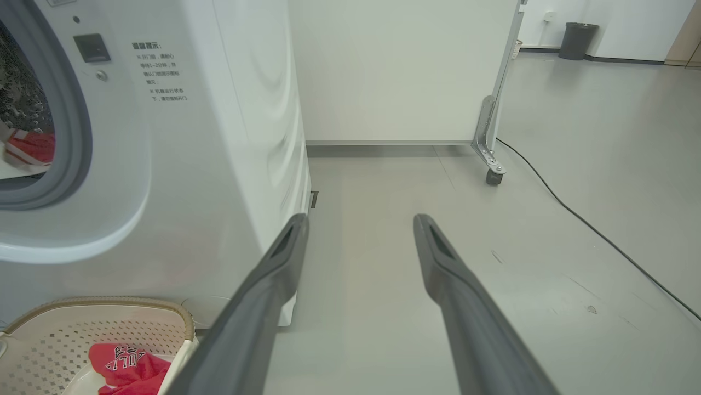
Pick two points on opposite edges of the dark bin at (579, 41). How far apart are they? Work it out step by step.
Actual span ≈ 26.9 cm
Edges: (563, 37), (590, 44)
Span in the image = sqrt((590 - 563)^2 + (44 - 37)^2) = 28 px
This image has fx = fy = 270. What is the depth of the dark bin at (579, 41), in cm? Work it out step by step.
Depth = focal length * actual span / span in the image = 270 * 26.9 / 28 = 259.4 cm
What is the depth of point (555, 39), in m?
2.791
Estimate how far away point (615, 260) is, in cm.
59.5
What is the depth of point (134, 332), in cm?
42.1
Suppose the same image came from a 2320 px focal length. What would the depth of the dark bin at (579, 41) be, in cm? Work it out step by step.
Depth = focal length * actual span / span in the image = 2320 * 26.9 / 28 = 2228.9 cm
